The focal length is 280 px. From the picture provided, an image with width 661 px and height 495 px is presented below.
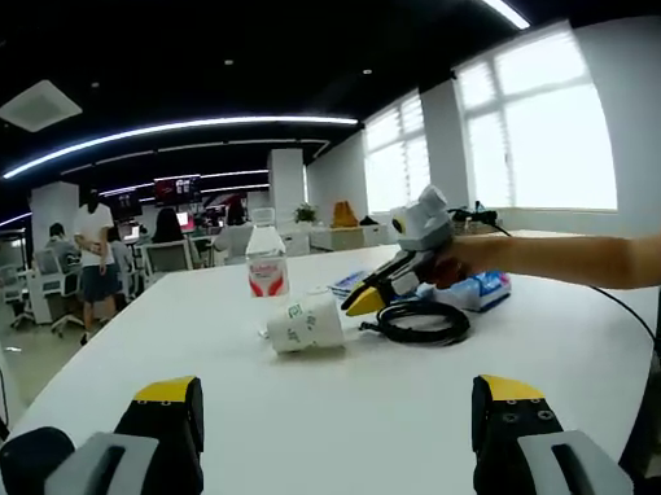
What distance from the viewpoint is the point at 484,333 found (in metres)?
0.314

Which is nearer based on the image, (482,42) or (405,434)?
(405,434)

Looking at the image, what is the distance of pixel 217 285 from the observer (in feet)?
2.353

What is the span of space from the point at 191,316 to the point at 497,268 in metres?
0.530

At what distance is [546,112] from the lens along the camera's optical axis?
5.984 feet

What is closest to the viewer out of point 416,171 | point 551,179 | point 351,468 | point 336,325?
point 351,468

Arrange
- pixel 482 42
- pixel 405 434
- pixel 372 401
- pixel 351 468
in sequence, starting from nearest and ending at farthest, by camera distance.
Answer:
pixel 351 468 < pixel 405 434 < pixel 372 401 < pixel 482 42

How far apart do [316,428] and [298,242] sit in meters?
3.223

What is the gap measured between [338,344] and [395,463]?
0.622ft

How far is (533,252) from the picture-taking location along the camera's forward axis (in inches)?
11.03

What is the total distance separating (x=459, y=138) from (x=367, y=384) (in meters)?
3.515

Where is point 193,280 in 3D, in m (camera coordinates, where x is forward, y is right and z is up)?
(0.809, -0.446, -0.106)

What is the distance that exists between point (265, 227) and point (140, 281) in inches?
126.73

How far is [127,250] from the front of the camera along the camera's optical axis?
2.670 meters

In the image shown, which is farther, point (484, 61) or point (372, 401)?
point (484, 61)

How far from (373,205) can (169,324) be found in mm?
4913

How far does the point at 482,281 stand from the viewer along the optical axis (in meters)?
0.397

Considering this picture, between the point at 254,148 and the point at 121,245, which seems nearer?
the point at 121,245

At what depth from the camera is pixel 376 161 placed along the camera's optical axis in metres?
4.930

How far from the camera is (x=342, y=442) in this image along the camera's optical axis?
17.0 centimetres

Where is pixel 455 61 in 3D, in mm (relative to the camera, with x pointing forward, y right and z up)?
(2829, 1669, 2571)

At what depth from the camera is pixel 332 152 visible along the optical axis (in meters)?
5.995

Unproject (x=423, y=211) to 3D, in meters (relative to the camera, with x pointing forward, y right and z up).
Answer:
(0.367, 0.129, 0.050)
